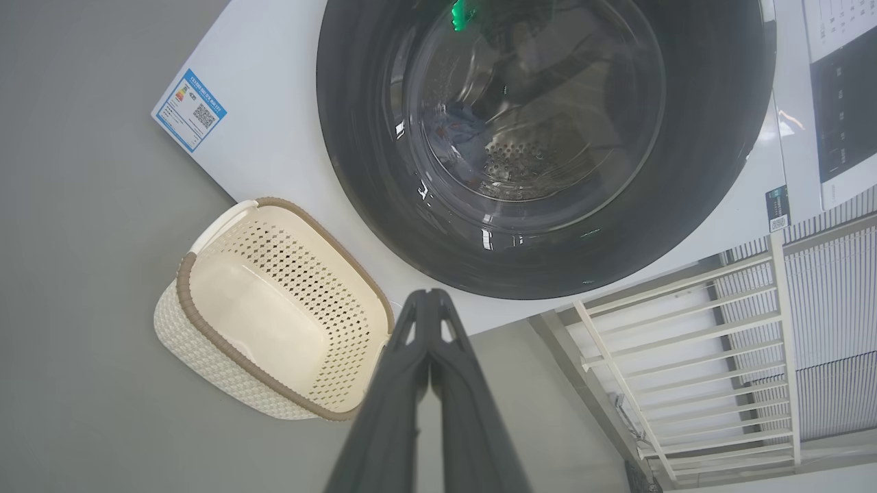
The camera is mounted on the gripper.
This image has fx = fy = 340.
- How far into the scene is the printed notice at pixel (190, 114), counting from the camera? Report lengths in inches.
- Around 17.8 inches
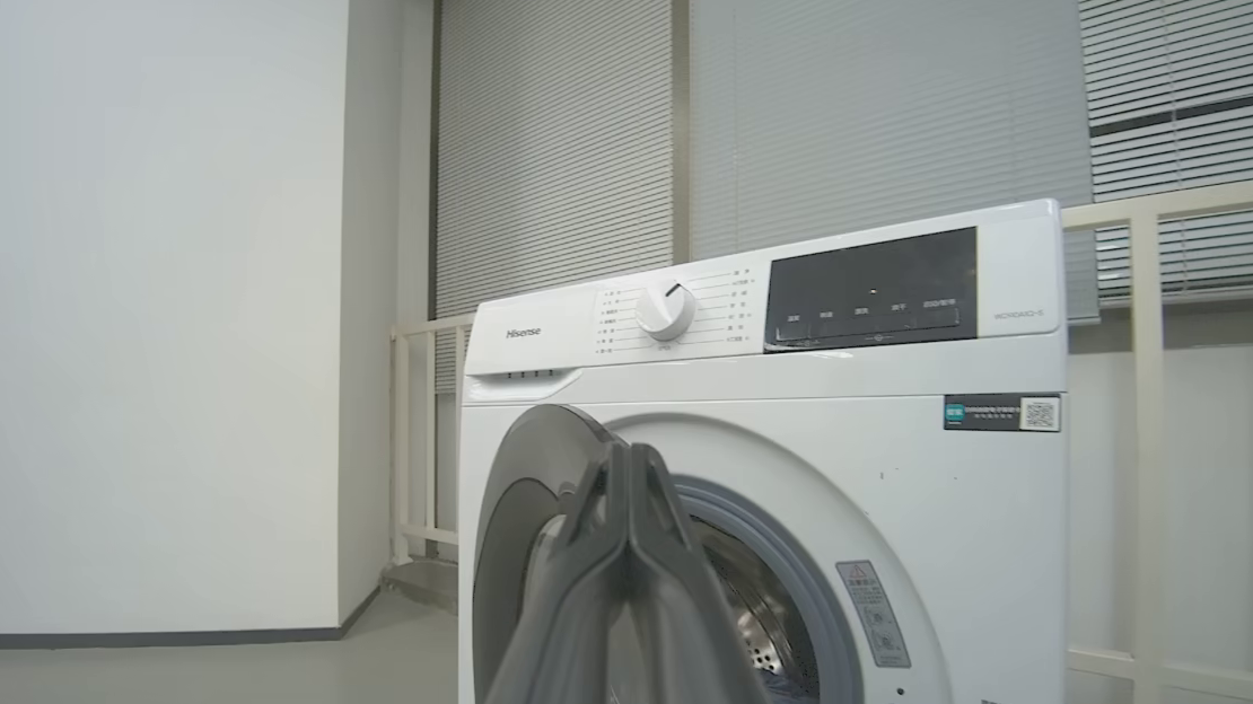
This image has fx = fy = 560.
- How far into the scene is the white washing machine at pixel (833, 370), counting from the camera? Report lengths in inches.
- Around 15.9 inches
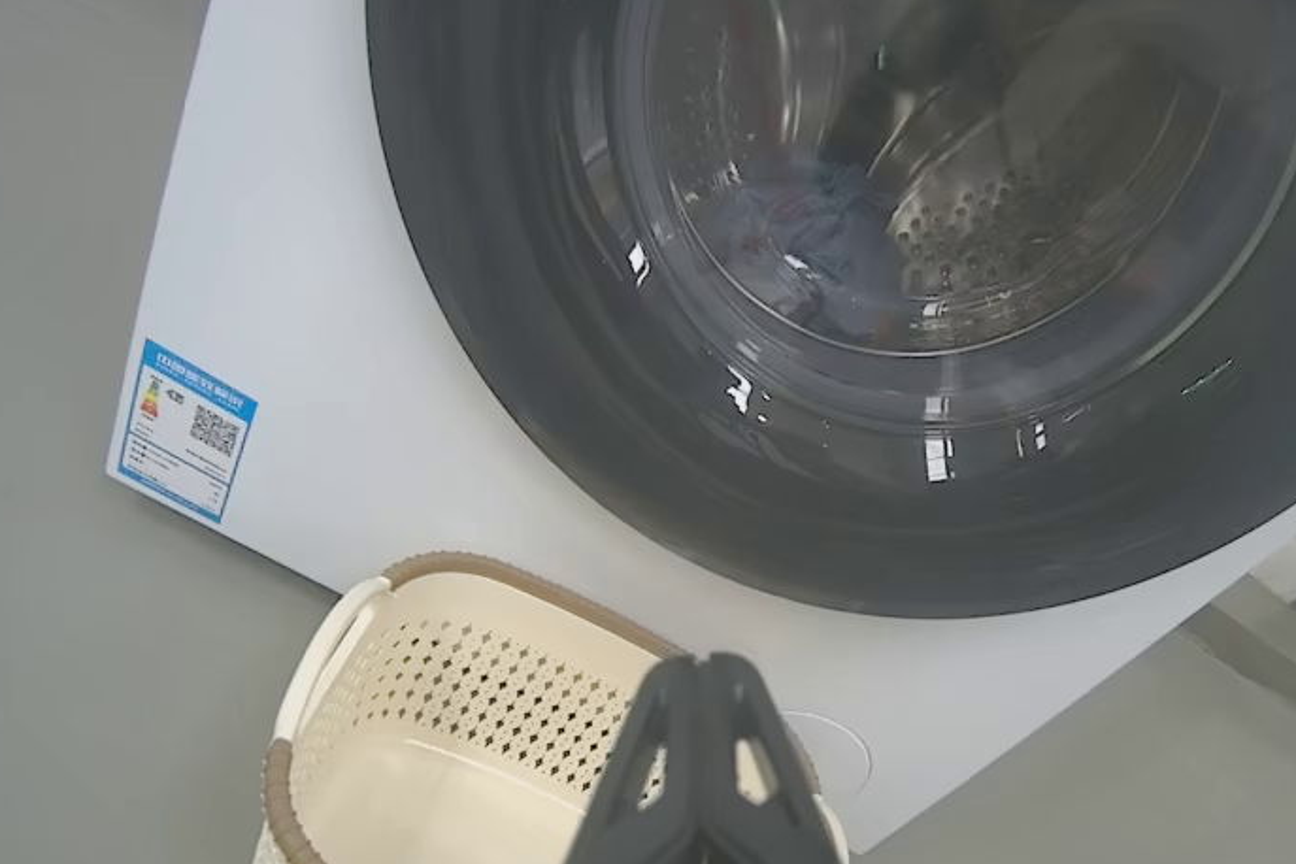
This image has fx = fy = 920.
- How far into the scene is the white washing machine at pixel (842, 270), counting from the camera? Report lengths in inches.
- Around 18.0 inches
